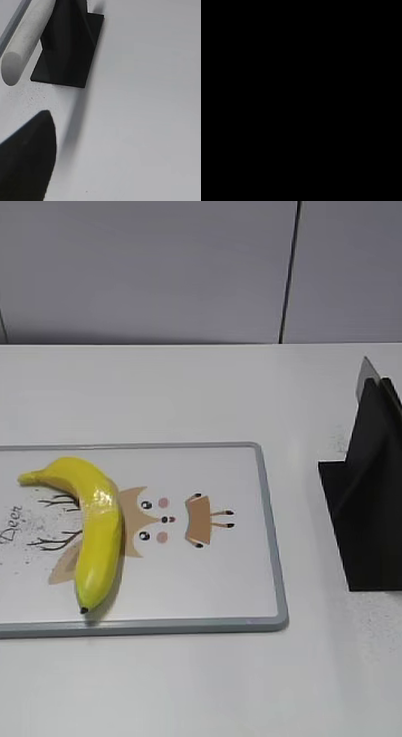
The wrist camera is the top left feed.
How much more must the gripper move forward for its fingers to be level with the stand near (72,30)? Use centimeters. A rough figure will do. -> Approximately 30 centimeters
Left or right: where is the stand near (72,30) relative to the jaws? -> Left
